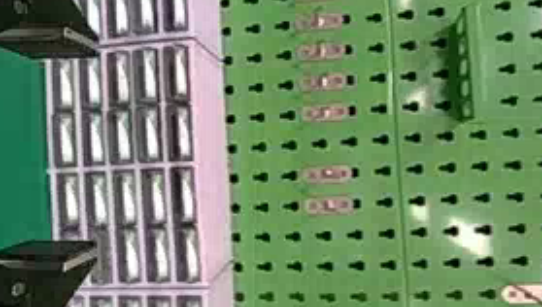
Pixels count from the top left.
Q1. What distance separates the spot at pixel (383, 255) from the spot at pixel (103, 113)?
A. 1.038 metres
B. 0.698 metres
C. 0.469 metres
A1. C. 0.469 metres

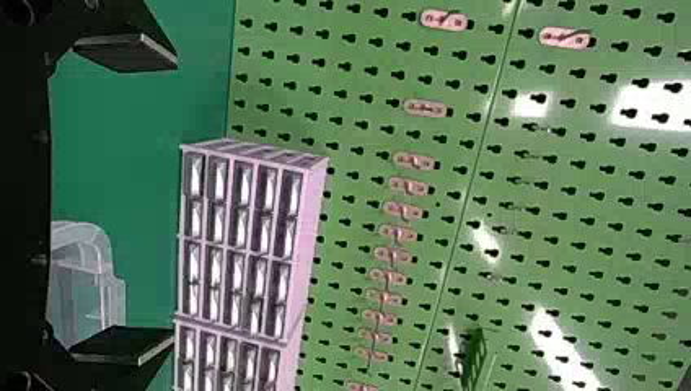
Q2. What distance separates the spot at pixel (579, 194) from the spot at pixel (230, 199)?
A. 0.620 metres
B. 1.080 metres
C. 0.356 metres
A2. A. 0.620 metres

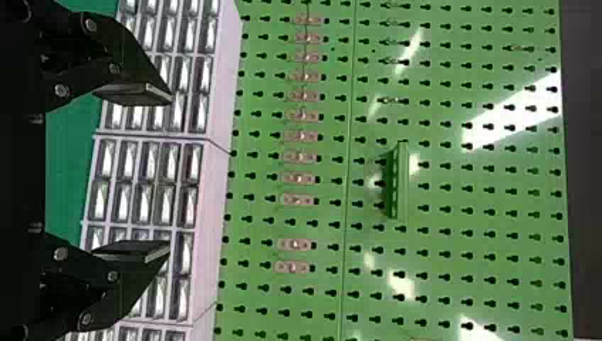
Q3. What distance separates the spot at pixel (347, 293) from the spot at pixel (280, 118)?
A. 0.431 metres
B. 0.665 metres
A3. A. 0.431 metres

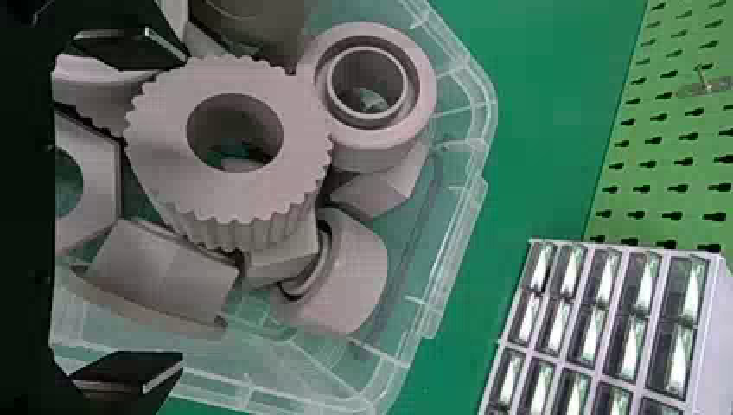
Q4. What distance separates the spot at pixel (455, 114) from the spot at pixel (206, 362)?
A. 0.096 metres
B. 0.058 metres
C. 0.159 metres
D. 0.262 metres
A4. D. 0.262 metres

